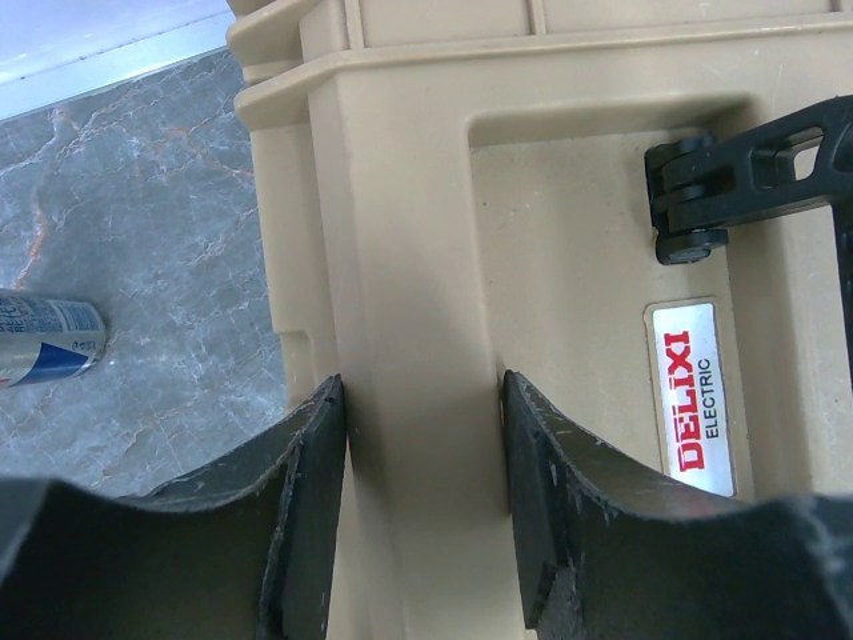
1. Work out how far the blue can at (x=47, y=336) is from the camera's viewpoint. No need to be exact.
27 cm
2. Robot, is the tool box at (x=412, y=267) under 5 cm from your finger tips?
yes
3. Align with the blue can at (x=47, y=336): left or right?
left
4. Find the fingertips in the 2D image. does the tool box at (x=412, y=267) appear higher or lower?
higher
